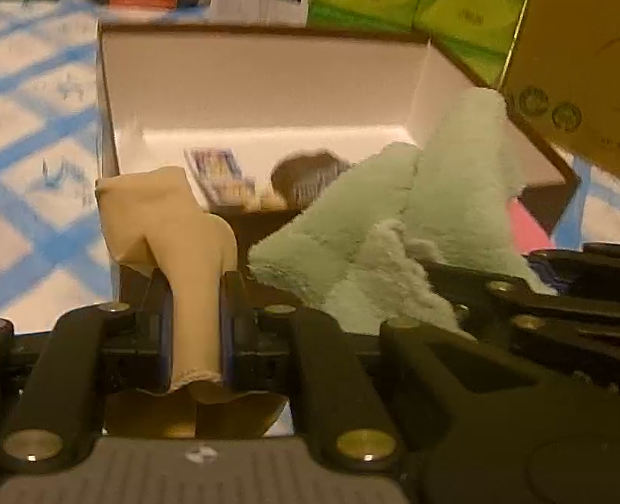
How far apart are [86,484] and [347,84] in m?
0.540

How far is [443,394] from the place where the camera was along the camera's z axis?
0.256 ft

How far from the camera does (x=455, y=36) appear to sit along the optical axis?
2.135 ft

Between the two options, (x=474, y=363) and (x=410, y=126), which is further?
(x=410, y=126)

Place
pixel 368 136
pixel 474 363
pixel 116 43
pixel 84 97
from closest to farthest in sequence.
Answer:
pixel 474 363
pixel 116 43
pixel 84 97
pixel 368 136

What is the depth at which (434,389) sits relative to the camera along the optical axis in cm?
7.9

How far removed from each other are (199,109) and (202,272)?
41.1cm

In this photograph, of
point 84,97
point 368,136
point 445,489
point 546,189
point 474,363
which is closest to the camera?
point 445,489

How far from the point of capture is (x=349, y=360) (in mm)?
91

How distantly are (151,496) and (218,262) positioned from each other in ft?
0.306

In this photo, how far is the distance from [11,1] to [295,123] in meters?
0.477

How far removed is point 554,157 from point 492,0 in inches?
11.63

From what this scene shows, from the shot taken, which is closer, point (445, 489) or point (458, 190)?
point (445, 489)

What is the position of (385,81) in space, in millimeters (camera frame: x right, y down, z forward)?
(81, -172, 568)

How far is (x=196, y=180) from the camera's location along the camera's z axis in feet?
1.591

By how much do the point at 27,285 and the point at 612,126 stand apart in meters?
0.660

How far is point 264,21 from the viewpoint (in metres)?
0.701

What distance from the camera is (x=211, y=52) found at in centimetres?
47.5

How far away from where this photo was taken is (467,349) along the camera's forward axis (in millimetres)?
95

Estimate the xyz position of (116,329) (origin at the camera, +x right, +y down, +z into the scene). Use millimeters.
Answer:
(-36, 15, 103)

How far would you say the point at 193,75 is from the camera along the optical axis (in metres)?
0.487

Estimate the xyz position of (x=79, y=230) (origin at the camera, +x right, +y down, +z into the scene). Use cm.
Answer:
(-17.6, -1.3, 41.2)
